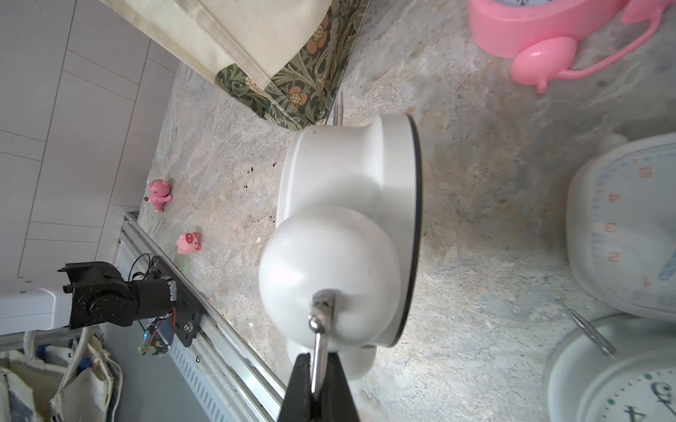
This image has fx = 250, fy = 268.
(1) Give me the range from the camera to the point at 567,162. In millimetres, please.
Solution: 200
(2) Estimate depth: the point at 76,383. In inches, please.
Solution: 18.9
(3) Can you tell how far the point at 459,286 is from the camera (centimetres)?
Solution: 22.4
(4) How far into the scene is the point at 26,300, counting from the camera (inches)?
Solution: 11.1
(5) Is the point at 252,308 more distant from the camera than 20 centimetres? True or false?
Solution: True.
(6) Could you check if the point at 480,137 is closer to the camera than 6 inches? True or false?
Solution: False.
